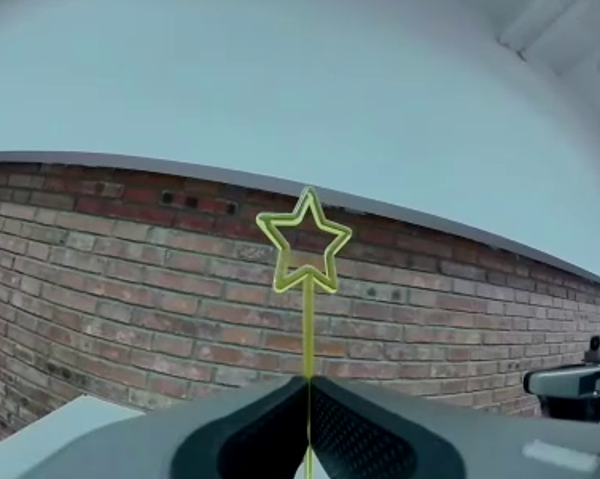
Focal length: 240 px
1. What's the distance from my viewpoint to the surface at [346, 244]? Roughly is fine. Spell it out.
seventy centimetres
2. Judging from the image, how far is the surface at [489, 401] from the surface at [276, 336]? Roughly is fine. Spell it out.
eighty-eight centimetres
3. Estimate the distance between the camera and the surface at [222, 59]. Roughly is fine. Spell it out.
sixty-three centimetres
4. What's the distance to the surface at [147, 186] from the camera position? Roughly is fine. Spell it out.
sixty-five centimetres
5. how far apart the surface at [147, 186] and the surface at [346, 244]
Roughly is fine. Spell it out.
sixty-two centimetres
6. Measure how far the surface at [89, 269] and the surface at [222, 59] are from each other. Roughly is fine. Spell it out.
seventy-three centimetres
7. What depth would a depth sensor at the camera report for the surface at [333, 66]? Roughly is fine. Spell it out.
sixty-eight centimetres
